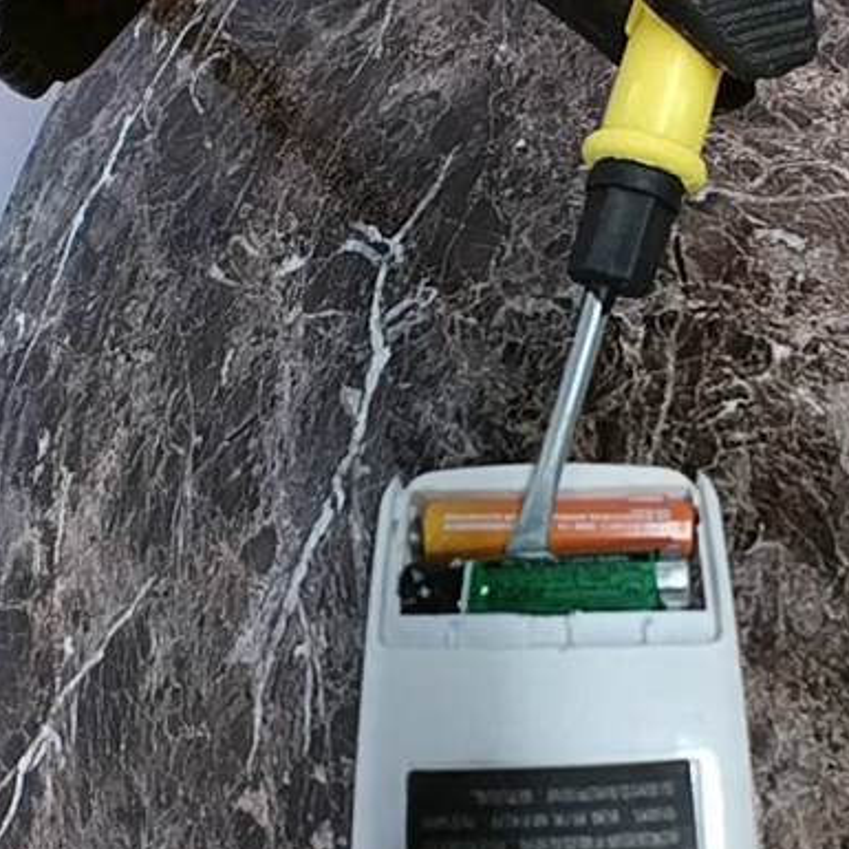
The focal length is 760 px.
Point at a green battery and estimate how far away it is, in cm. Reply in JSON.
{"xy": [642, 583], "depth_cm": 10.9}
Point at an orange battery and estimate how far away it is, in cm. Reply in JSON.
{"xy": [466, 528], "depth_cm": 11.5}
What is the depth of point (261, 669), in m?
0.234
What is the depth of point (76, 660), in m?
0.272
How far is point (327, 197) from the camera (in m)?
0.276
